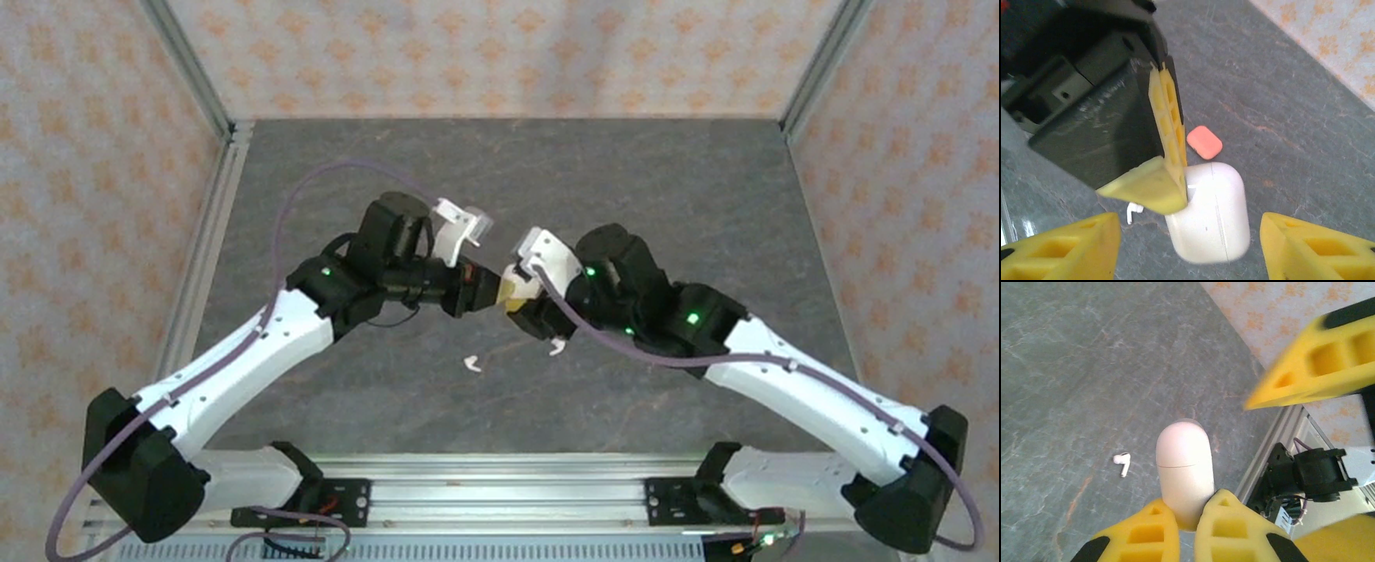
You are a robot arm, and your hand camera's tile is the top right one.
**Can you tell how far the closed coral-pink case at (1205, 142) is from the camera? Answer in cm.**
38.8

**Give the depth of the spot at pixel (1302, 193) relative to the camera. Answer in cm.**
38.6

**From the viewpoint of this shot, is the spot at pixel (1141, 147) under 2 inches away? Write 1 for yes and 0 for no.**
0

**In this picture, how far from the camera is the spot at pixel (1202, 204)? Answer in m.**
0.114

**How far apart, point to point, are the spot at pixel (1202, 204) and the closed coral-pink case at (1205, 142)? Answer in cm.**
27.6

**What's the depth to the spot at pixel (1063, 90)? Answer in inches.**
3.2

